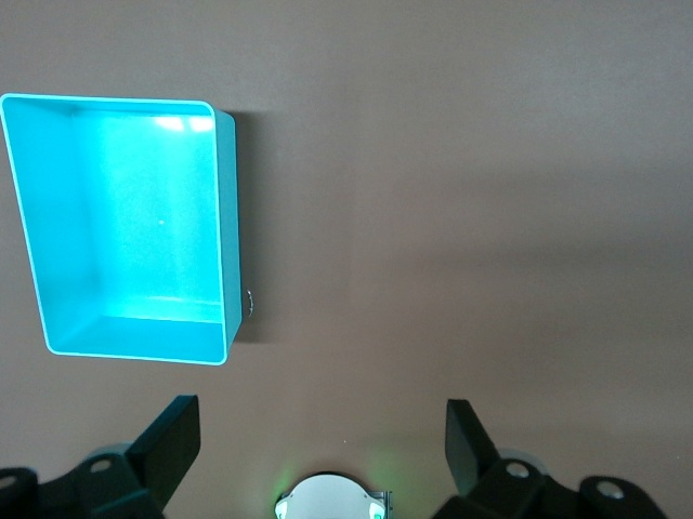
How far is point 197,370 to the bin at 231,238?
24.0cm.
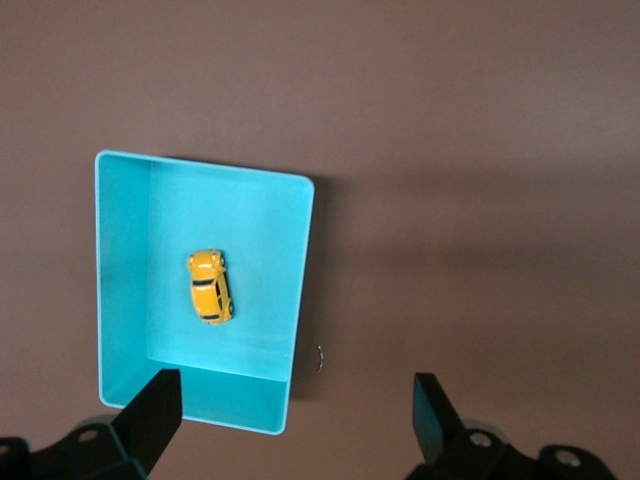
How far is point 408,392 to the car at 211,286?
31.9cm.
